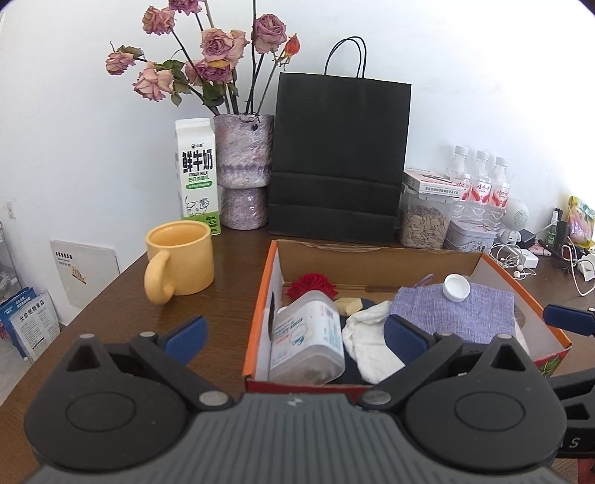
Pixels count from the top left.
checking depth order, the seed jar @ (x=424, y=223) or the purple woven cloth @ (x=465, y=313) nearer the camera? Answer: The purple woven cloth is nearer the lens.
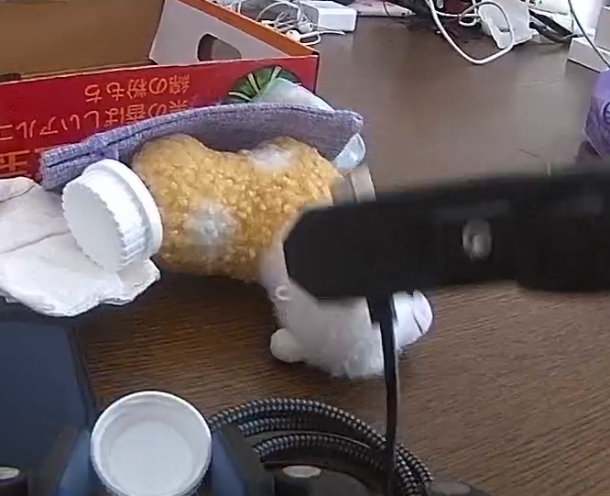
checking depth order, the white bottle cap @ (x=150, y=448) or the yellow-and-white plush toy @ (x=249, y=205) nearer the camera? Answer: The white bottle cap is nearer the lens.
